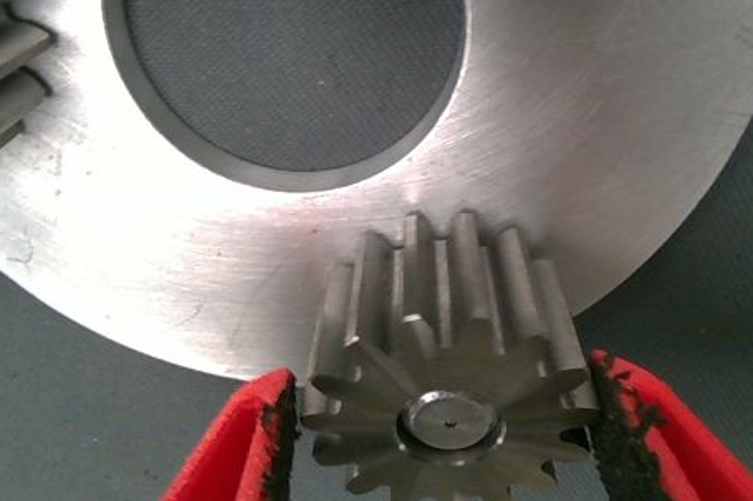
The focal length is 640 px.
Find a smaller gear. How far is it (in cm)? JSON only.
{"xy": [446, 359], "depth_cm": 8.3}
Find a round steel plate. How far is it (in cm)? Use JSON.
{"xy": [642, 73], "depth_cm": 9.1}
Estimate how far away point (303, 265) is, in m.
0.109
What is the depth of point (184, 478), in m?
0.070
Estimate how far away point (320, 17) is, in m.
0.093
